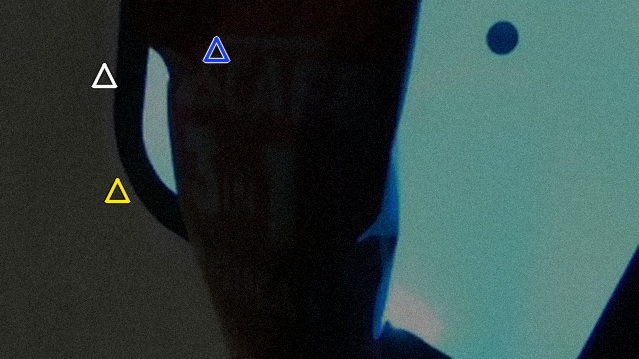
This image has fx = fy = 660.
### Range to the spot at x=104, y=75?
16.0 centimeters.

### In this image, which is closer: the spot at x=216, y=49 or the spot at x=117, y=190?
The spot at x=216, y=49.

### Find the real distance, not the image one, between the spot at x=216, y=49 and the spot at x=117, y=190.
11.8 centimeters.

